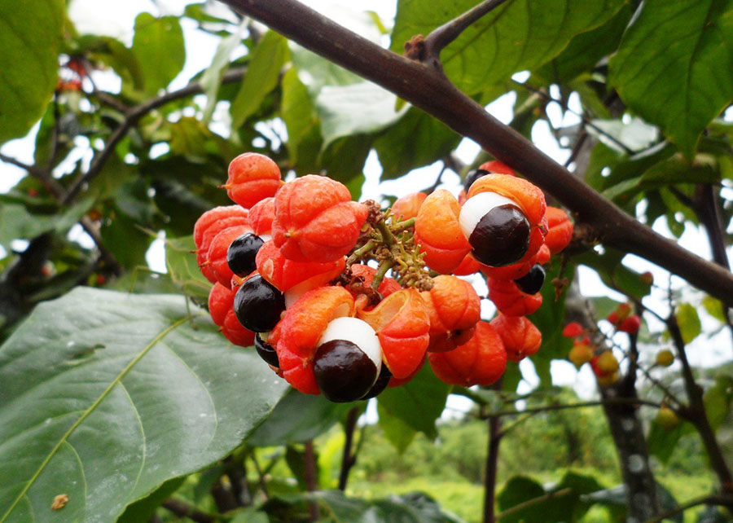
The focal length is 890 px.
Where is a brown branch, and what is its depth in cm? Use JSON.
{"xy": [133, 120], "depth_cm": 49.2}
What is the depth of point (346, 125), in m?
0.331
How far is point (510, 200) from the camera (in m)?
0.219
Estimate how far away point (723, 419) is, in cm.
49.2
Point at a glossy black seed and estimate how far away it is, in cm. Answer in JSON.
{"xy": [343, 371], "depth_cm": 20.5}
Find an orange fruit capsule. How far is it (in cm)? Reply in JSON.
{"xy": [316, 219], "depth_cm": 21.1}
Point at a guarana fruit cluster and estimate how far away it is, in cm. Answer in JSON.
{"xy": [376, 277], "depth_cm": 22.4}
